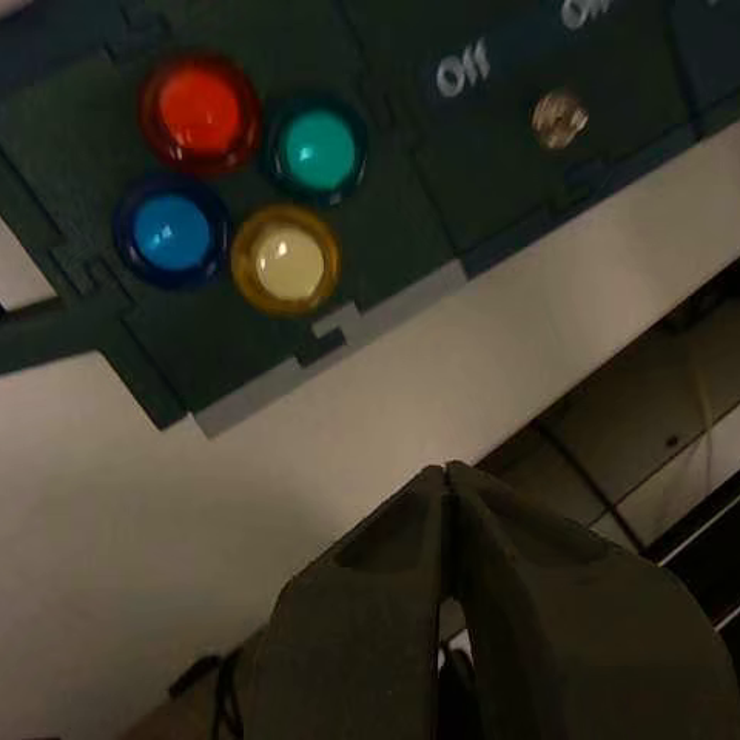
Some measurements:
Any idea how wide the blue button at pixel (170, 224) is in centimetres?
2 centimeters
Hey, how wide's the red button at pixel (201, 114) in centimetres?
3 centimeters
Not the length, the width: how wide is the green button at pixel (319, 147) in centimetres?
2 centimeters
How far is the red button at pixel (201, 114) from where the picture was taken in centimetres?
17 centimeters
